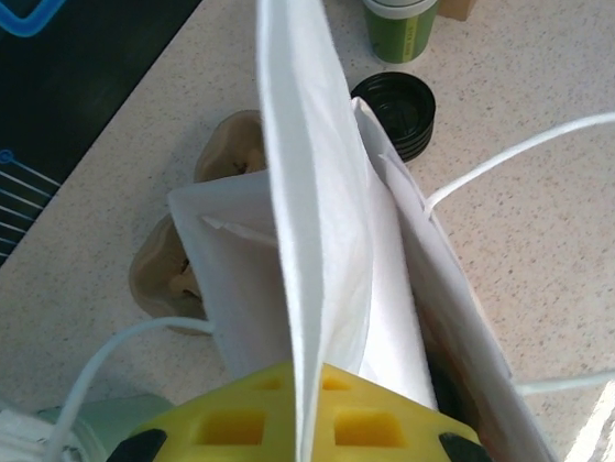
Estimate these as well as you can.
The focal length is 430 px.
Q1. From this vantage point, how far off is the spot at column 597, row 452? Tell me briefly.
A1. Close to 14.6 in.

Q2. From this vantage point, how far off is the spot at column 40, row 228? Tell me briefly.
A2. Close to 21.1 in.

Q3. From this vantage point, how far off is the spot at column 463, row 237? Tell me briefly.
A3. Close to 17.4 in.

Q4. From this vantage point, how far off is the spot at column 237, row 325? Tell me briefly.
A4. Close to 8.2 in.

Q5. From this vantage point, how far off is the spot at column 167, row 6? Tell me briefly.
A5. Close to 21.7 in.

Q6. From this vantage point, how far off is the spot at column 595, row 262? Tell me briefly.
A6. Close to 16.3 in.

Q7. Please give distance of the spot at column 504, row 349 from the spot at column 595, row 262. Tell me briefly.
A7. Around 4.8 in.

